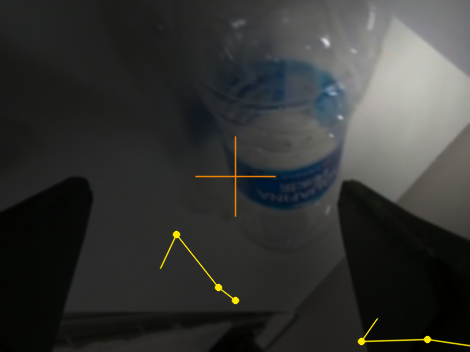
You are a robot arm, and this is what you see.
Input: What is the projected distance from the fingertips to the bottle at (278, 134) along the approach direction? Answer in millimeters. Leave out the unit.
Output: 36
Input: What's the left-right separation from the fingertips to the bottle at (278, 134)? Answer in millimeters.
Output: 25 right
